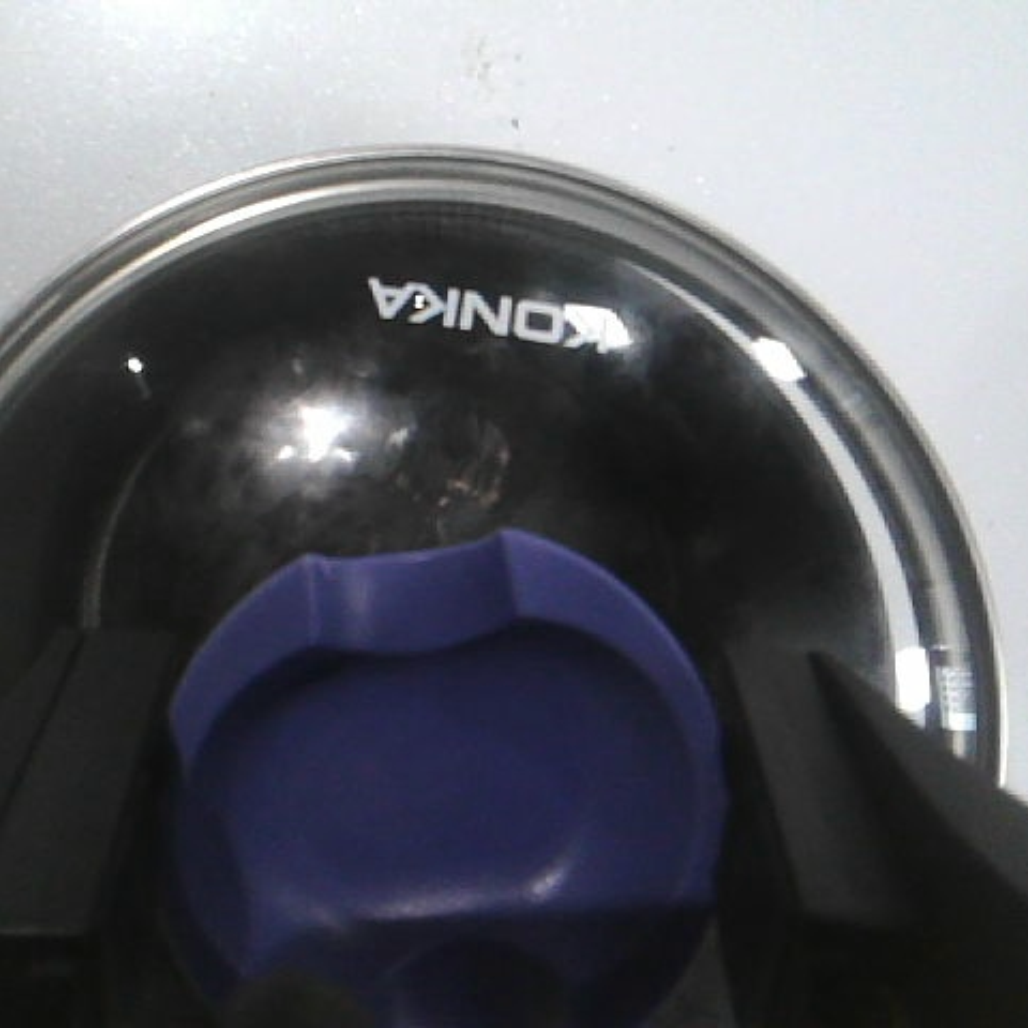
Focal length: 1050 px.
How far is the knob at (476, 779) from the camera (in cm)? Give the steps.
True size ≈ 5.0 cm
Edge pixels: (174, 779), (724, 779)
Apparent size = 724 - 174 = 550 px
Depth = focal length * true size / apparent size = 1050 * 5.0 / 550 = 9.5 cm
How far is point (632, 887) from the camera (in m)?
0.095
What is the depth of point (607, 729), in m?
0.096
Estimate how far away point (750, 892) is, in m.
0.088
